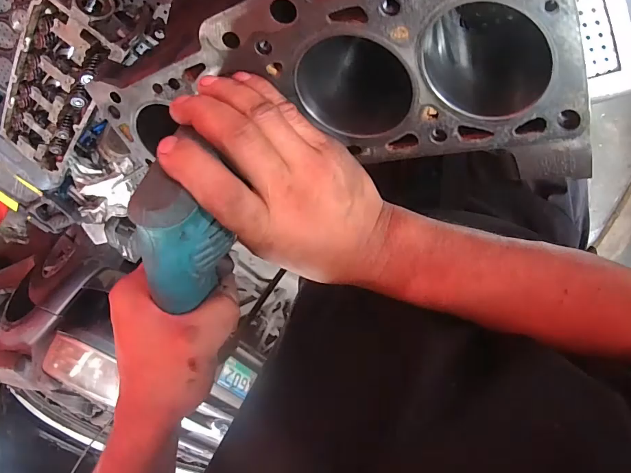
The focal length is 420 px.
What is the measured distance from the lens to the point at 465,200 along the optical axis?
0.41m

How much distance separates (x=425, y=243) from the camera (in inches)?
10.08

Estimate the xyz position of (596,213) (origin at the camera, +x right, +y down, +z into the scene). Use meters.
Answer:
(1.045, -0.080, 1.312)

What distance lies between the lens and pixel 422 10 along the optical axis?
0.19 m

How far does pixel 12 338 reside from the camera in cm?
165.2

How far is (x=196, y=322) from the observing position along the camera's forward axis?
224 millimetres

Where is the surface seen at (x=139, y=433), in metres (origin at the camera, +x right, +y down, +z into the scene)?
(-0.105, 0.120, 0.219)

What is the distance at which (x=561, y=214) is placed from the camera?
0.39m

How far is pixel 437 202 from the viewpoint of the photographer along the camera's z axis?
418 millimetres

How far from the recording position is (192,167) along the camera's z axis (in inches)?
7.36

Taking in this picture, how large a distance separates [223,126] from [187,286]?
0.09 m

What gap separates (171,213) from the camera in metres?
0.19

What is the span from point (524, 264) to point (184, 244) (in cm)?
20.1

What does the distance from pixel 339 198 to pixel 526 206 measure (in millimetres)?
267

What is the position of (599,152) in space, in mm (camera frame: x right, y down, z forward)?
(895, -258, 1090)
